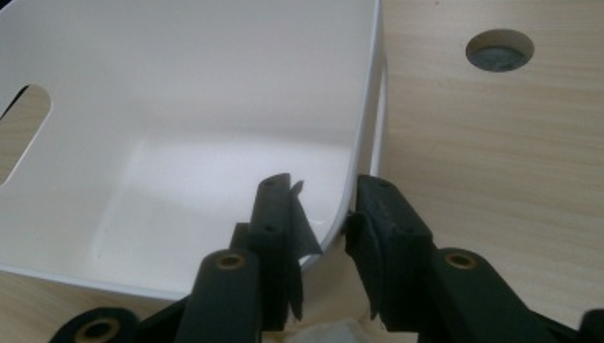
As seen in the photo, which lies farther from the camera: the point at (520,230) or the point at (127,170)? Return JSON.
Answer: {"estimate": "point at (127,170)"}
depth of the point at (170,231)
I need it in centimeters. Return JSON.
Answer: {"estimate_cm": 26.3}
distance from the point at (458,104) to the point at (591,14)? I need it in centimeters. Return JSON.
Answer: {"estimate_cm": 13.1}
